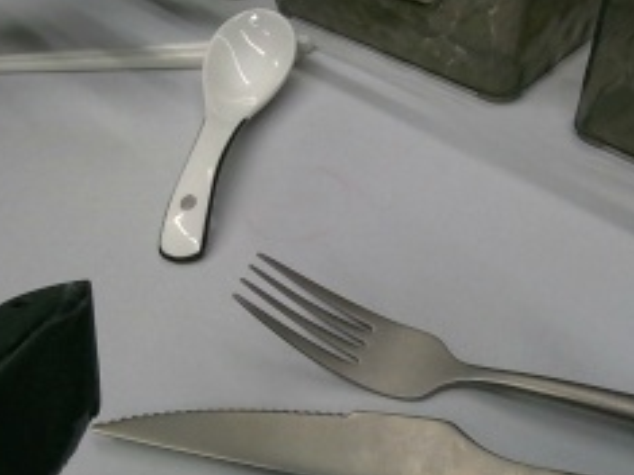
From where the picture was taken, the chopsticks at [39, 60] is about 322 millimeters away.
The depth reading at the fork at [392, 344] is 168 millimeters.
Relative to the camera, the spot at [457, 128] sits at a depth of 230 millimeters.
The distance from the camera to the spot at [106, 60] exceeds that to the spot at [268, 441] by 158 millimeters.
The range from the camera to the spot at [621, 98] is 198 millimeters.
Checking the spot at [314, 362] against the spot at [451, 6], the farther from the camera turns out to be the spot at [451, 6].
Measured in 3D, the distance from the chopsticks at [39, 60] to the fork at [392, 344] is 264 millimeters.
